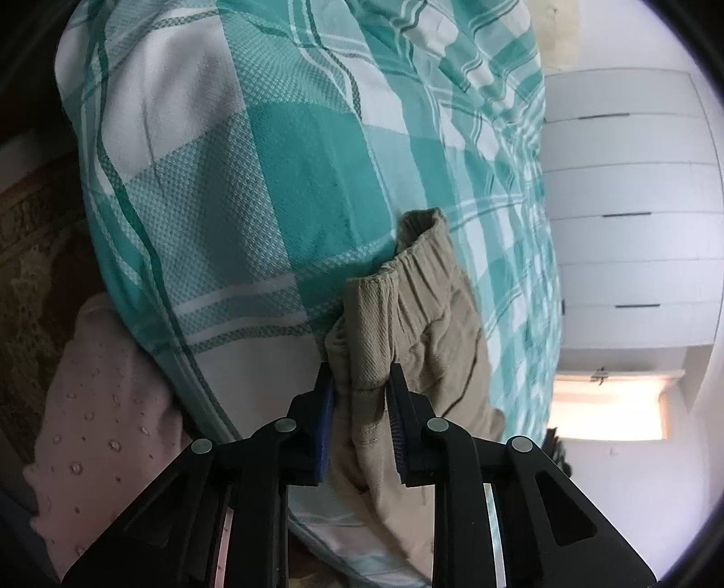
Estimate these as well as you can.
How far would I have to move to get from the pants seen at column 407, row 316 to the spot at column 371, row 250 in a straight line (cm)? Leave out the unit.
3.7
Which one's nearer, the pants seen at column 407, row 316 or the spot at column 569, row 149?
pants seen at column 407, row 316
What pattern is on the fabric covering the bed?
A plaid check
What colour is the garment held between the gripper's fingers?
Khaki tan
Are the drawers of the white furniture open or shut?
Shut
